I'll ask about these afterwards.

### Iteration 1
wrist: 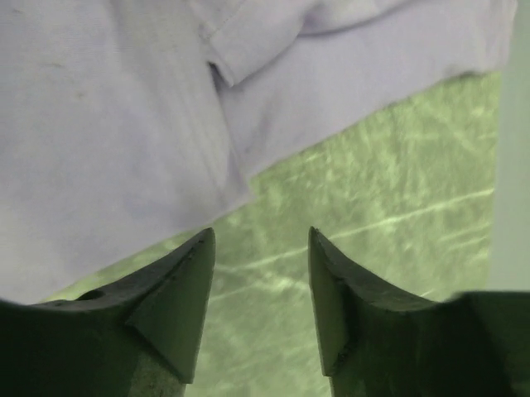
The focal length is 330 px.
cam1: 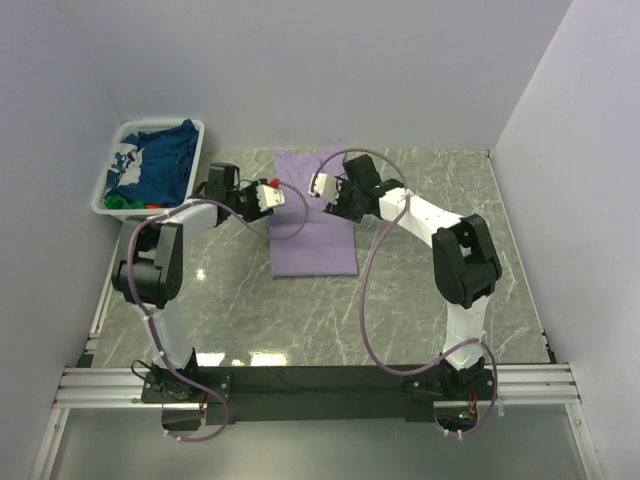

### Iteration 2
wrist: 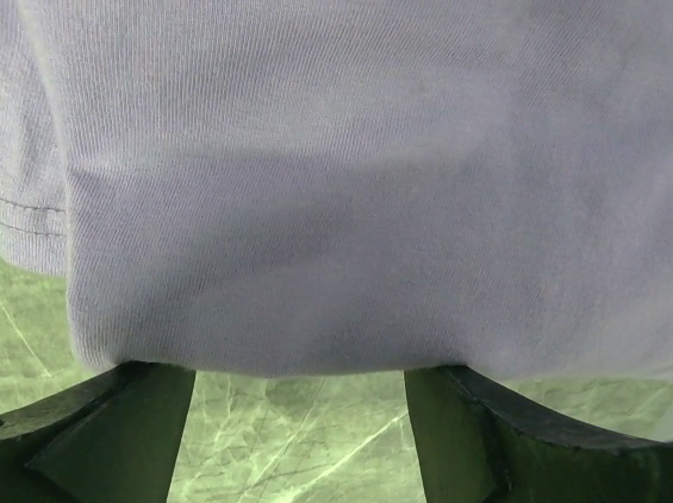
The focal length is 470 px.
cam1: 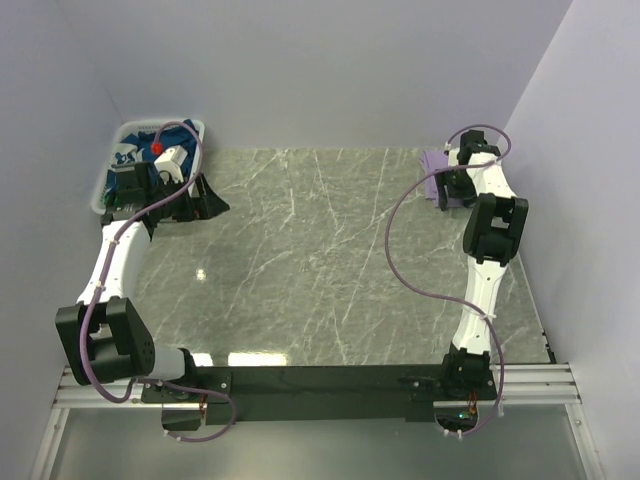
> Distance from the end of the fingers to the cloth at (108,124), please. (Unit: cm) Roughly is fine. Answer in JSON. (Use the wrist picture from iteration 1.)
{"value_cm": 10}
